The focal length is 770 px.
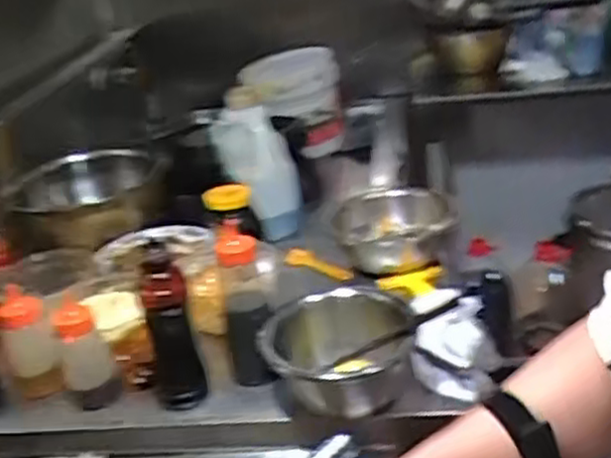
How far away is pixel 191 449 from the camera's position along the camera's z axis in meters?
0.959

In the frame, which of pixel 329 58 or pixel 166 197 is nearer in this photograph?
pixel 166 197

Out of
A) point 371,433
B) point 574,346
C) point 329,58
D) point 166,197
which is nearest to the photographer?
point 574,346

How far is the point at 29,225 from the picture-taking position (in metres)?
1.138

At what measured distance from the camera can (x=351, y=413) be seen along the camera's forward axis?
2.953 ft

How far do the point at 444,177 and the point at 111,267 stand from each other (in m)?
0.978

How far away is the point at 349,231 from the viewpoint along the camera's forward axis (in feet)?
4.128

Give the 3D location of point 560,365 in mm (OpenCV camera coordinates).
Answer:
(168, 90, 501)

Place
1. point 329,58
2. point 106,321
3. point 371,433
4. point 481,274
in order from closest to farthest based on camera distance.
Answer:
1. point 371,433
2. point 106,321
3. point 329,58
4. point 481,274

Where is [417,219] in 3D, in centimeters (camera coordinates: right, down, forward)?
(17.9, -1.5, 123.1)

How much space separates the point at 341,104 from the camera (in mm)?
1863

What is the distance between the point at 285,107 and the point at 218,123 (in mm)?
144

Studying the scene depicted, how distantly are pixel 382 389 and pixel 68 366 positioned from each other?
381 millimetres

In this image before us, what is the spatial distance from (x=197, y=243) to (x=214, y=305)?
214 mm

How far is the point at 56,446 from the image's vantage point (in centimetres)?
96.8

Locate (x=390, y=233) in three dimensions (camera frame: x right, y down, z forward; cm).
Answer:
(13.7, 0.7, 123.9)

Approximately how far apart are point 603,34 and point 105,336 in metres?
1.472

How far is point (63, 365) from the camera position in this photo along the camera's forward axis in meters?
0.944

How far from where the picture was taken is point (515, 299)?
82.49 inches

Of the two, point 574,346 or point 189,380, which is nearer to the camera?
point 574,346

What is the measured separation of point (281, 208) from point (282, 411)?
44.6 centimetres

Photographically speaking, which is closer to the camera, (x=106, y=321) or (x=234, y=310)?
(x=234, y=310)

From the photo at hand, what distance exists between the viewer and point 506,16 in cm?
180.4
